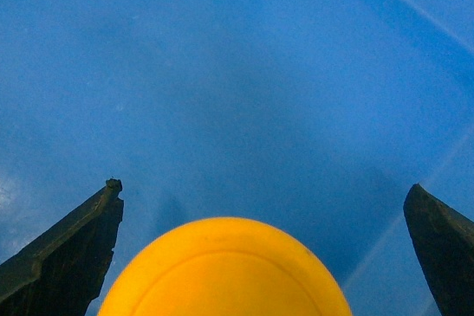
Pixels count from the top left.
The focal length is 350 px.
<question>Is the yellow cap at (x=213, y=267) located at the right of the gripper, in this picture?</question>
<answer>no</answer>
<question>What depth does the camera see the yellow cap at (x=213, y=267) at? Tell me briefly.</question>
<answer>From the lens, the yellow cap at (x=213, y=267) is about 6.4 cm away.</answer>
